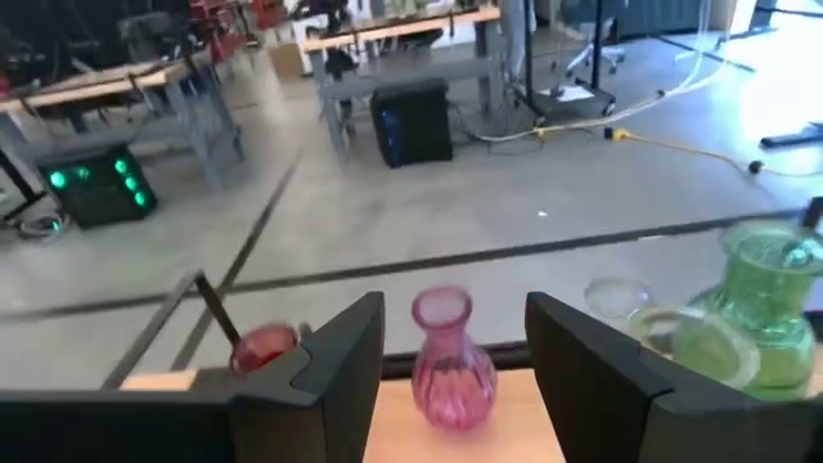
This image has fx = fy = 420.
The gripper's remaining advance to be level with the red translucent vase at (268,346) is 12.5 cm.
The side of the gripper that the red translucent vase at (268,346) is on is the left.
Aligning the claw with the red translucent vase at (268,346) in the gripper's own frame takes 10.3 cm left and 10.0 cm down.
